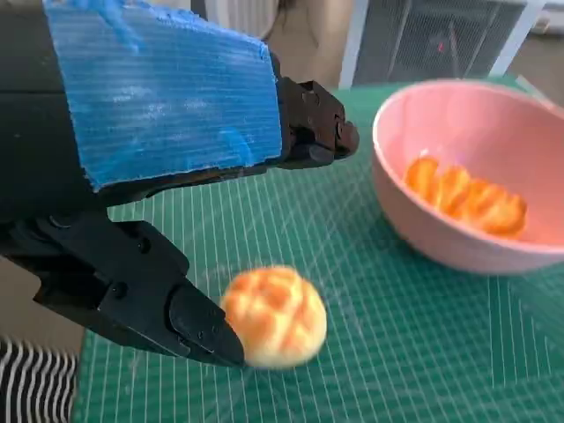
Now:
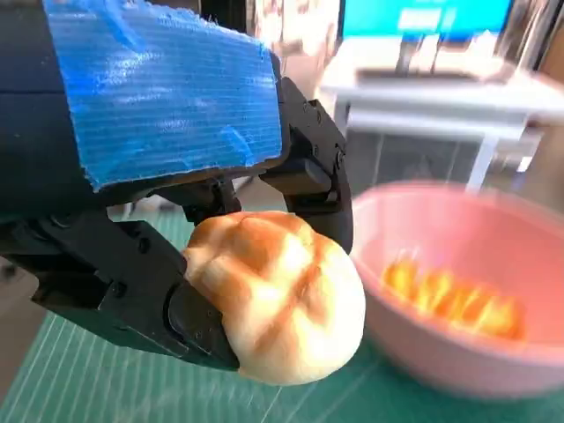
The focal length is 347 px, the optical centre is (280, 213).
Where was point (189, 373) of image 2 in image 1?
[236, 248]
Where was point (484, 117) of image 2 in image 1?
out of view
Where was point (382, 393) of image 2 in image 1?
[396, 264]
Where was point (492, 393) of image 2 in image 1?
[489, 270]
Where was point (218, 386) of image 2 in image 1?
[261, 259]
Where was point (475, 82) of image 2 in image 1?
out of view
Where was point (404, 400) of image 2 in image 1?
[414, 270]
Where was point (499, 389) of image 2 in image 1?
[496, 268]
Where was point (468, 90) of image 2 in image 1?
out of view
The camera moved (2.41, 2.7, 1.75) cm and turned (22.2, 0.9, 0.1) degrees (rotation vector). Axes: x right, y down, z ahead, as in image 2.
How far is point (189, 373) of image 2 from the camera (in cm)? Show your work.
Match in image 1: (236, 248)
Lens distortion: small
With the camera's turn undone = (236, 248) rotated by (-22.2, -0.9, -0.1) degrees = (225, 398)
Shift in x = 225 − 189 = 36 px
Pixels from centre = 225 − 280 = -55 px
Depth = (focal length × move right − pixels from centre × move ahead) ÷ shift = (347 × 2.41 − (-55) × 1.75) ÷ 36 = (836.27 − (-96.25)) ÷ 36 = 932.52 ÷ 36 = 25.9 cm
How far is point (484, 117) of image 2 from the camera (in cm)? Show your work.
Match in image 1: out of view, so can't triangulate
Depth ≈ 97.5 cm
